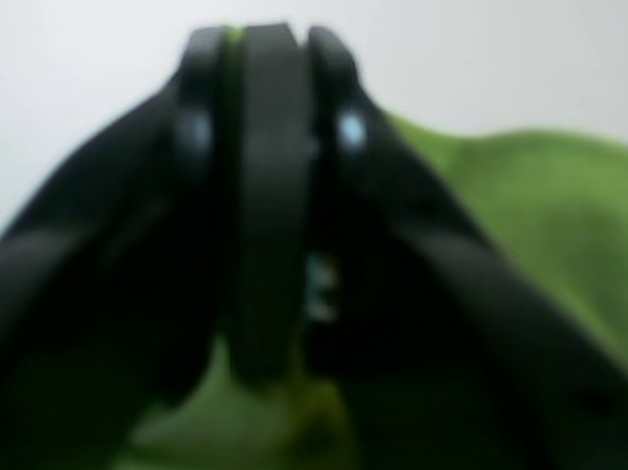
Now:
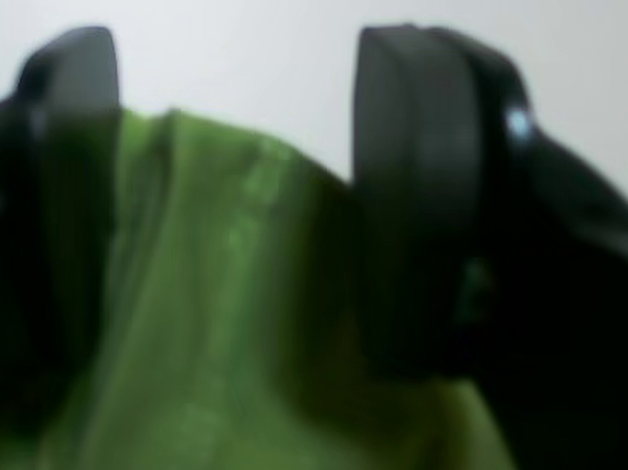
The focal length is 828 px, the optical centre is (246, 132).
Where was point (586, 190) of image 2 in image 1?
on the gripper
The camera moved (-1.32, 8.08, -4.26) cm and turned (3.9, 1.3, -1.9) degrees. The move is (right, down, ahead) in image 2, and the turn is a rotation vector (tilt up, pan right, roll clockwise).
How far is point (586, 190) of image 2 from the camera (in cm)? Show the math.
Match in image 1: it moves with the camera, so can't triangulate
Depth ≈ 8.3 cm
